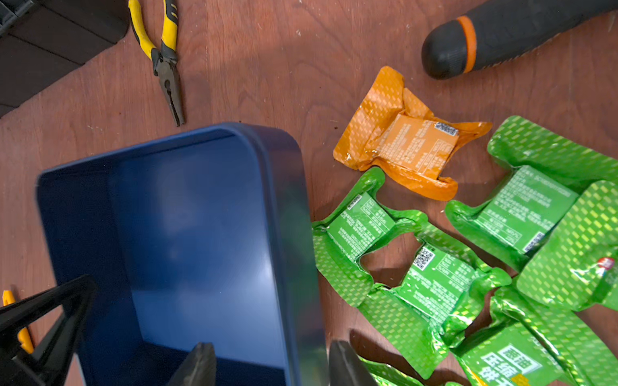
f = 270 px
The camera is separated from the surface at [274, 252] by thirteen centimetres.
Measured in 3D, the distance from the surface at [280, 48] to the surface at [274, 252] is twenty centimetres.
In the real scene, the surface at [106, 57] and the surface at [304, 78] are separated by twenty-nine centimetres, point to point.
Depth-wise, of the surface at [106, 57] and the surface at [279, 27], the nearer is the surface at [279, 27].
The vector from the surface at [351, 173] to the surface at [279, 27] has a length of fifteen centimetres.
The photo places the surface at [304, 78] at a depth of twenty-five centimetres.
